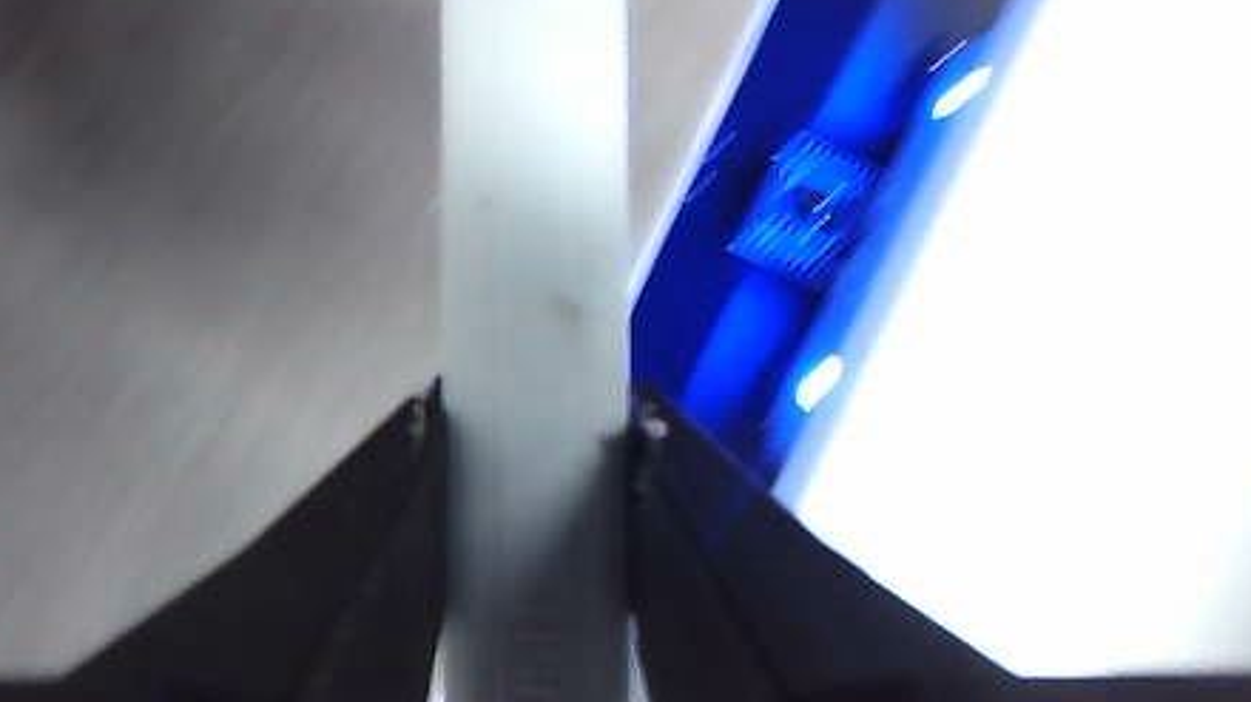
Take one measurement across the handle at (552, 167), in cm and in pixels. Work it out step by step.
Real size ≈ 1.7 cm
Endpoints: (443, 167), (627, 167)
Size in the image = 627 − 443 = 184 px
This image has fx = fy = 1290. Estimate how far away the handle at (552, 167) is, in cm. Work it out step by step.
Depth = focal length × real size ÷ size in the image = 1290 × 1.7 ÷ 184 = 11.9 cm
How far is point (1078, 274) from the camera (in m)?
0.264
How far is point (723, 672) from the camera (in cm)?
9.0
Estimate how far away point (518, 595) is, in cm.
11.6
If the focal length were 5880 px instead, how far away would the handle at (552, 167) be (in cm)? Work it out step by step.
Depth = focal length × real size ÷ size in the image = 5880 × 1.7 ÷ 184 = 54.3 cm
